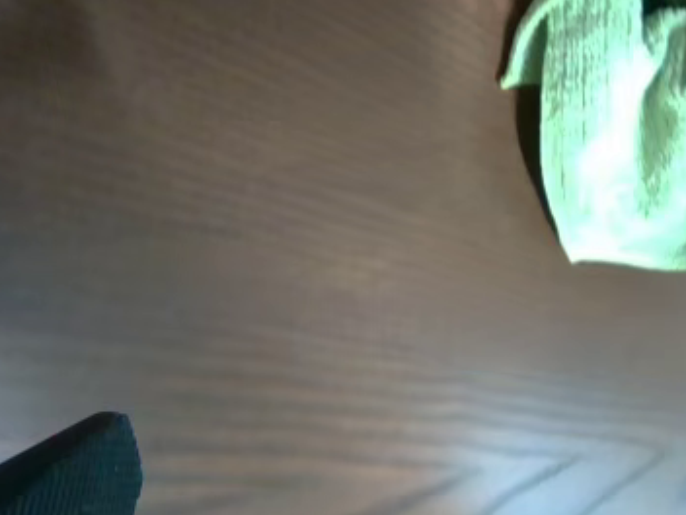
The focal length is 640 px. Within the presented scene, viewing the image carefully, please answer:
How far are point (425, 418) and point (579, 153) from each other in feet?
0.408

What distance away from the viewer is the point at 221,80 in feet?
0.595

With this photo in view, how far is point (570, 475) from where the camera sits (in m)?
0.339

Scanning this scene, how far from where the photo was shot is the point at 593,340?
0.322m

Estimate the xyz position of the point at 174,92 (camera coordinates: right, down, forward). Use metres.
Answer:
(-0.045, -0.045, 0.175)

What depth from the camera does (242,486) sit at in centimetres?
21.9

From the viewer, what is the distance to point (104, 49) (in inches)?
6.43

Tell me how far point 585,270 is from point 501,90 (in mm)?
111

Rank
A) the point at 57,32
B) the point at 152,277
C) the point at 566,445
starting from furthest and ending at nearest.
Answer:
1. the point at 566,445
2. the point at 152,277
3. the point at 57,32

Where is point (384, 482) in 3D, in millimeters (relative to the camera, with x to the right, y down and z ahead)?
(18, 90, 258)

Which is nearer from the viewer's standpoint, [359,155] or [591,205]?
[359,155]

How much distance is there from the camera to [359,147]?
21.3 cm

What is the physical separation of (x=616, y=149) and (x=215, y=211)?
0.505 ft

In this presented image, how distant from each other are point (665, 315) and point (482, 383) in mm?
157

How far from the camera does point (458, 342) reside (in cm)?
26.4

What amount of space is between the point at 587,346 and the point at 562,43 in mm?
164

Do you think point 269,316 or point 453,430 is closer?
point 269,316

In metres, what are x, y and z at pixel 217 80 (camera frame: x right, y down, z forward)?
(-0.035, -0.050, 0.181)

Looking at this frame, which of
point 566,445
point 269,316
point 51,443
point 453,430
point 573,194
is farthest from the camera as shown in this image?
point 566,445

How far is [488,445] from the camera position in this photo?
292mm

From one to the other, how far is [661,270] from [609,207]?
0.122 m

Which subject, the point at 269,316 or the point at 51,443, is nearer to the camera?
the point at 51,443

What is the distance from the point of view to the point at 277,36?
0.187 m
